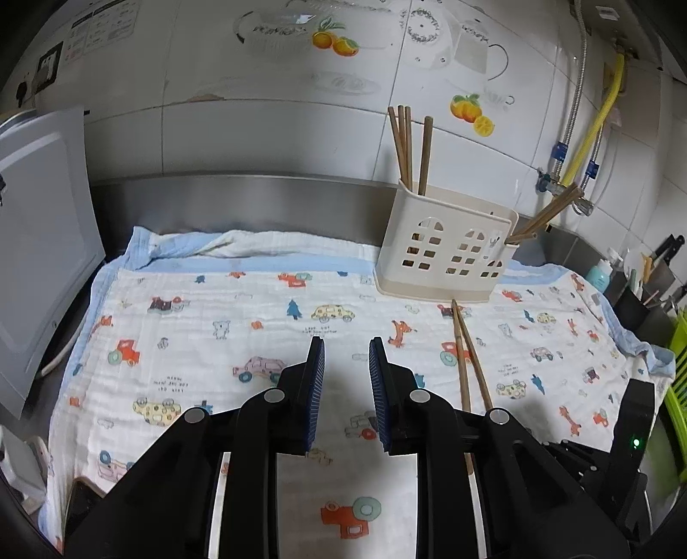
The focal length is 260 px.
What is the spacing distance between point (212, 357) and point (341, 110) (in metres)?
0.347

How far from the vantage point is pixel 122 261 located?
28.7cm

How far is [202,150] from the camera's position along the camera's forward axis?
0.308 m

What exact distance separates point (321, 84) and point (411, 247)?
25.4 centimetres

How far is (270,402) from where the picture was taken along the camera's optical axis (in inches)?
2.90

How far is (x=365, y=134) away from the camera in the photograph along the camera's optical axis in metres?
0.345

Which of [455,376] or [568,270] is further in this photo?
[568,270]

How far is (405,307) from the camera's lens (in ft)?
1.109

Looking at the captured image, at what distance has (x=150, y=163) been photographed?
293 mm

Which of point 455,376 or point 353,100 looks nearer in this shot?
point 455,376

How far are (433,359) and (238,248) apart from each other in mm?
291

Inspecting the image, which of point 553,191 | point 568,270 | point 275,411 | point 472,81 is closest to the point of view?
point 275,411

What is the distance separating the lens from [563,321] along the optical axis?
0.376 m

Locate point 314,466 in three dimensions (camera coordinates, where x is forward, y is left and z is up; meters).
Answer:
(0.166, 0.024, -0.146)

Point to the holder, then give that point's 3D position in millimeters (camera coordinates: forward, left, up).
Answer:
(446, 245), at (307, -123, 41)

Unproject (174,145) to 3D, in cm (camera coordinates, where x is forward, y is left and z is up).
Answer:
(29.1, 25.0, 19.3)

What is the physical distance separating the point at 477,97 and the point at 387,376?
0.451m

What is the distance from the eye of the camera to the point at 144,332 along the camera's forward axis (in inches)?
8.74
